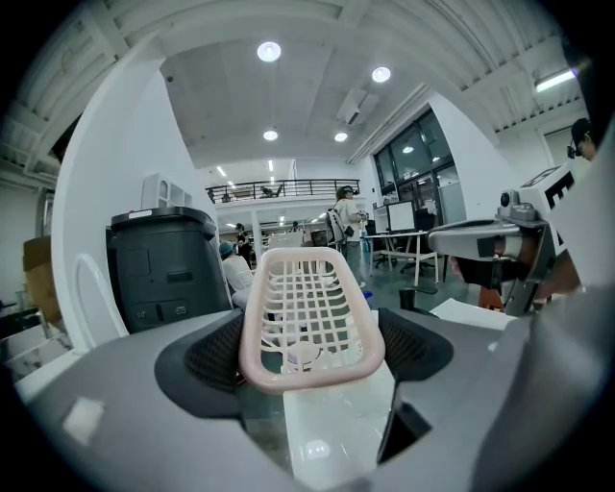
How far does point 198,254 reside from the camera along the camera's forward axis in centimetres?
60.0

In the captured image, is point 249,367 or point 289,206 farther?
point 289,206

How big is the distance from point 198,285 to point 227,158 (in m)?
6.788

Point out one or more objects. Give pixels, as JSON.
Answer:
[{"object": "basket", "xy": [309, 322]}]

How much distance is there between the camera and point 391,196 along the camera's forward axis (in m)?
5.358

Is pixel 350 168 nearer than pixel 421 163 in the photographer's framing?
No

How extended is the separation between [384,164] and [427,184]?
7.043ft

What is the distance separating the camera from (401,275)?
7.628 feet

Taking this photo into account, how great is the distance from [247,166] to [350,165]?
16.034ft

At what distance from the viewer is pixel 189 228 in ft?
1.881

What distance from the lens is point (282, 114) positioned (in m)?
4.083

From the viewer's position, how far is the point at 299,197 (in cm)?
577.8

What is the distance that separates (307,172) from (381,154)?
3.360 meters

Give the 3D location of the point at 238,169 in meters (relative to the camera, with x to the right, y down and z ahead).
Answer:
(-3.183, -3.325, 5.723)

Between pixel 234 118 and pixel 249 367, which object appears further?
pixel 234 118

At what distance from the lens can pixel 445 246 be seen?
12.3 centimetres

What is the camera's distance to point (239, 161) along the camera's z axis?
5488mm

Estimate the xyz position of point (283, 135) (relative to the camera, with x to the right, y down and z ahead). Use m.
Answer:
(-1.046, -4.396, 5.021)
